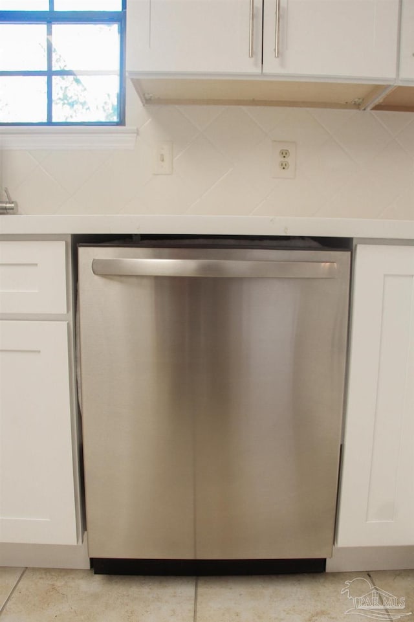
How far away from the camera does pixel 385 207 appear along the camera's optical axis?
1.44 m

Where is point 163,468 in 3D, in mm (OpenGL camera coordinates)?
(-102, -369, -917)

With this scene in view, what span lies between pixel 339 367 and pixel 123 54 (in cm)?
135

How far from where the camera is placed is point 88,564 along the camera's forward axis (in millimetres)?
1021

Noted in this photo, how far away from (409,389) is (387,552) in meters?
0.47

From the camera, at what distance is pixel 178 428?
902mm

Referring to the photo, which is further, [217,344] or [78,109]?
[78,109]

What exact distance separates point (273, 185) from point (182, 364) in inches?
33.1

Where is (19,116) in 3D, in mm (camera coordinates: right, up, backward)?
(-708, 736, -1483)

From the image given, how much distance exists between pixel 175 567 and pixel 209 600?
111 mm

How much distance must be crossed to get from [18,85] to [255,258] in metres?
1.26

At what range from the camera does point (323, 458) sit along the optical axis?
0.92 metres

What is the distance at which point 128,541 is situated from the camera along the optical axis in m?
0.95

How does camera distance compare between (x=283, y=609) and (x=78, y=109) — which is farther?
(x=78, y=109)

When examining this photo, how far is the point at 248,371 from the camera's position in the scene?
0.89 m

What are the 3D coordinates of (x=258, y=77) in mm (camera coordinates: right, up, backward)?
(148, 671, -1128)

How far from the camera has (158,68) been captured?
43.6 inches

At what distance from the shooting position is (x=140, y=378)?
889 millimetres

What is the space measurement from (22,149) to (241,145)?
79 centimetres

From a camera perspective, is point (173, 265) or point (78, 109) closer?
point (173, 265)

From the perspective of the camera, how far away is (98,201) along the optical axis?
4.68ft
